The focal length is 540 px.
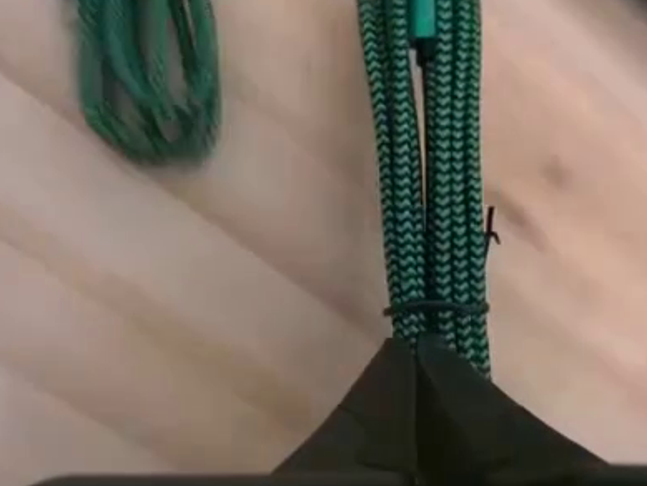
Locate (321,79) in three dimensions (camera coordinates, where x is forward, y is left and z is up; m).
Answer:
(0.145, 0.000, 0.043)

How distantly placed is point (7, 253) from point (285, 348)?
0.216 feet

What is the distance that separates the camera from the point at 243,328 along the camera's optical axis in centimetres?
13.3

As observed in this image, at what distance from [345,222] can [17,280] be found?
7.7cm

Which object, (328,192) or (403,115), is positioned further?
(328,192)

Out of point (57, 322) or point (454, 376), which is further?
point (57, 322)

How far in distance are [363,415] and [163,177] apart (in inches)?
3.38

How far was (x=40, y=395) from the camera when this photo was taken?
122 millimetres

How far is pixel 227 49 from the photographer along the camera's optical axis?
0.141 m

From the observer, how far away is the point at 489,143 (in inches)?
6.04

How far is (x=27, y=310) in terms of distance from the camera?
123 mm

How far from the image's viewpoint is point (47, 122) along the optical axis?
0.425ft

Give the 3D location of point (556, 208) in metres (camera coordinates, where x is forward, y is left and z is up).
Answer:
(0.156, -0.069, 0.010)

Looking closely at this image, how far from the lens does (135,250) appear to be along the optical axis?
0.426 feet

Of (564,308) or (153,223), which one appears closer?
(153,223)

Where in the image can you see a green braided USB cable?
[426,163]

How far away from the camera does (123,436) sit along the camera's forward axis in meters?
0.124

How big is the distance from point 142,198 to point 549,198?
11.2 centimetres
